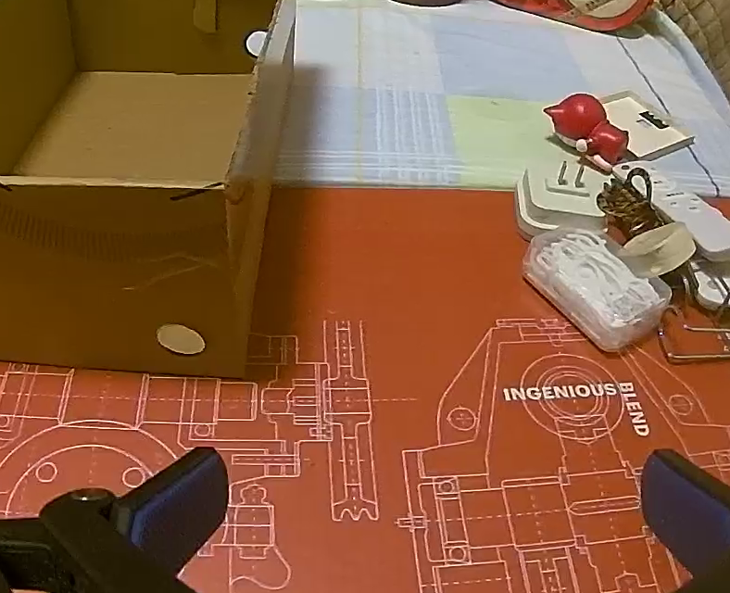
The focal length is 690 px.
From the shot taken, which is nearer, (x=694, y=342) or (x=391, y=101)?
(x=694, y=342)

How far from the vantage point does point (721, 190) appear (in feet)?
1.73

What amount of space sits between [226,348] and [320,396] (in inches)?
2.23

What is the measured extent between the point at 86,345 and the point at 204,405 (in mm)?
71

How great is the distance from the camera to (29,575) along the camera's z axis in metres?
0.09

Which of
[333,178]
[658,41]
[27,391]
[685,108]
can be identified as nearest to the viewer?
[27,391]

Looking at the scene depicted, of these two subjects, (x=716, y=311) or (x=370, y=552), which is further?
(x=716, y=311)

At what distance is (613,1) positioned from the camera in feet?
2.29

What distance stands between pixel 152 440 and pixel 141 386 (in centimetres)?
3.6

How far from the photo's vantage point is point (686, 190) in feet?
1.71

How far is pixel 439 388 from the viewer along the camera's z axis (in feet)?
1.23

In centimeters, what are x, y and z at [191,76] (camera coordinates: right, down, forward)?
(-15.8, -19.5, 58.5)

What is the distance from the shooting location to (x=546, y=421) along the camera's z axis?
1.194ft

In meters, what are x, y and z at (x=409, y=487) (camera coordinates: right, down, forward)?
(0.021, 0.094, 0.332)

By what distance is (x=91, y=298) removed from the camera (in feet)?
1.06

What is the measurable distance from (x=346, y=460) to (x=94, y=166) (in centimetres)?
30.7

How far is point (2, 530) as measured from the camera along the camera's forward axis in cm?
8.6

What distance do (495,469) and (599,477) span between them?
0.06m

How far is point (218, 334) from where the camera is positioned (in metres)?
0.34

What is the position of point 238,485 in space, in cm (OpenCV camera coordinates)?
(-6.3, 9.2, 32.7)

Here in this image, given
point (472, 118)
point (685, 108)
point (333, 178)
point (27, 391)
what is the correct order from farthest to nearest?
point (685, 108) > point (472, 118) > point (333, 178) > point (27, 391)

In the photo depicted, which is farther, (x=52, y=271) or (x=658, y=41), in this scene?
(x=658, y=41)
